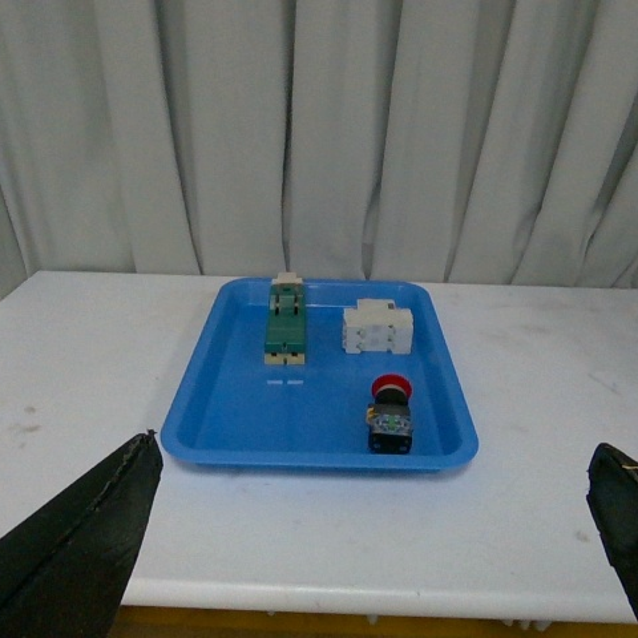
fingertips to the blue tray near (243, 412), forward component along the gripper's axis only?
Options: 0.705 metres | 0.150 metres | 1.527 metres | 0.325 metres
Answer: 0.325 metres
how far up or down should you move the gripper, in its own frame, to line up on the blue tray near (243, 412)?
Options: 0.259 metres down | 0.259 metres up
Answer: 0.259 metres down
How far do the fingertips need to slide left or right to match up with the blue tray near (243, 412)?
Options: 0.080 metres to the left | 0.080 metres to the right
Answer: 0.080 metres to the left
